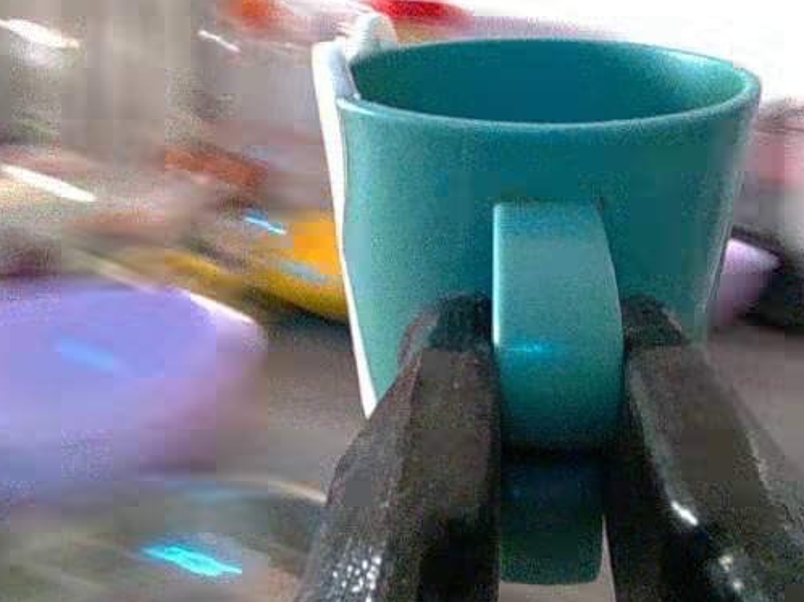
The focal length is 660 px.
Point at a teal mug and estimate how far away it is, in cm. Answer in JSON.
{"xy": [556, 178], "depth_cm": 9.0}
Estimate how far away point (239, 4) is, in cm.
83.6
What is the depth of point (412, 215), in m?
0.099
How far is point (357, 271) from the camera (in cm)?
11.8
